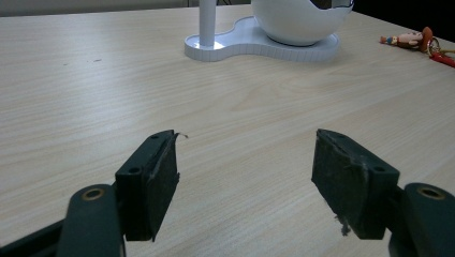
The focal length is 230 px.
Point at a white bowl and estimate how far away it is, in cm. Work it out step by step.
Location: (296, 24)
Opposite edges: (259, 23), (341, 23)
Apparent size = 341 − 259 = 82 px
Physical size ≈ 10.6 cm
Distance = focal length × physical size ÷ apparent size = 230 × 10.6 ÷ 82 = 29.7 cm
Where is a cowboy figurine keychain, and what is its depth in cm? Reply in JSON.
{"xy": [421, 41], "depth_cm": 38.6}
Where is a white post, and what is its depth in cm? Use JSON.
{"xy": [206, 29], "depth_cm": 29.0}
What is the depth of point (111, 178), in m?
0.15
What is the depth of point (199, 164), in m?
0.17
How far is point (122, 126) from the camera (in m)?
0.19
